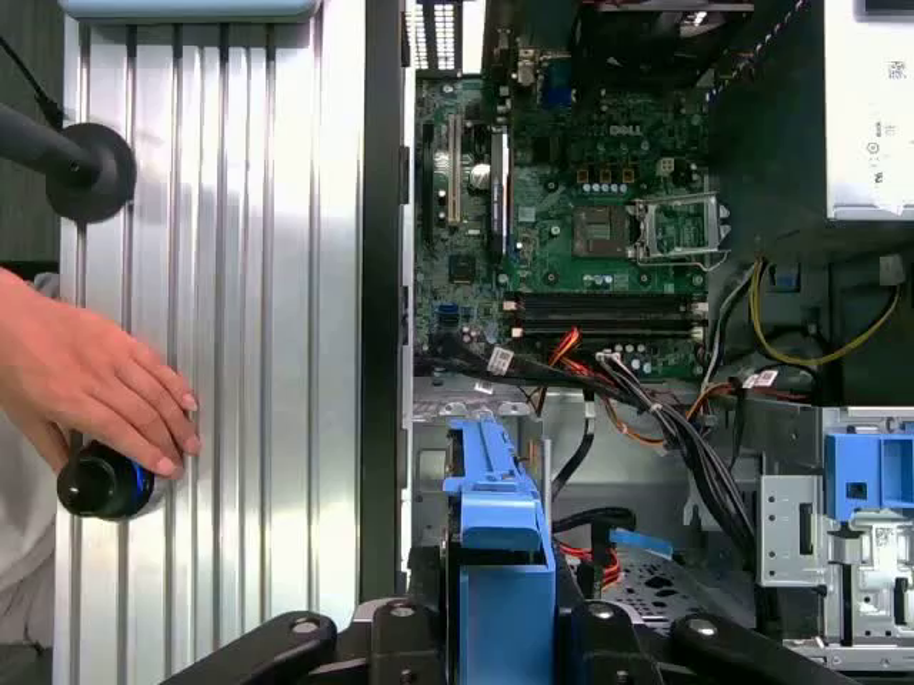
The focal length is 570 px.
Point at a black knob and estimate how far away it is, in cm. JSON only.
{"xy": [102, 487], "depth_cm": 41.9}
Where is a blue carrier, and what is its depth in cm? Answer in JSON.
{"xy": [501, 550], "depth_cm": 12.2}
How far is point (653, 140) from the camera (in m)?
0.456
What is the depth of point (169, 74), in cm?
48.1
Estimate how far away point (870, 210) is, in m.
0.320
